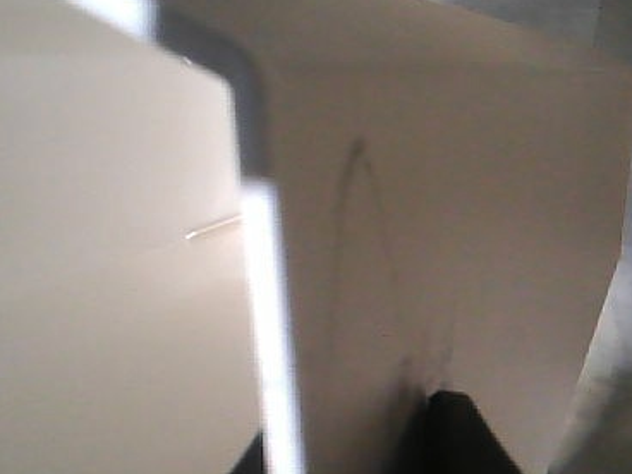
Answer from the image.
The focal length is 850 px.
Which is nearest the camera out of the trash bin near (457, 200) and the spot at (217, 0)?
the spot at (217, 0)

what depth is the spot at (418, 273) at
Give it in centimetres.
10.4 cm

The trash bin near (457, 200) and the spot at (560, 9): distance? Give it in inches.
25.6 in

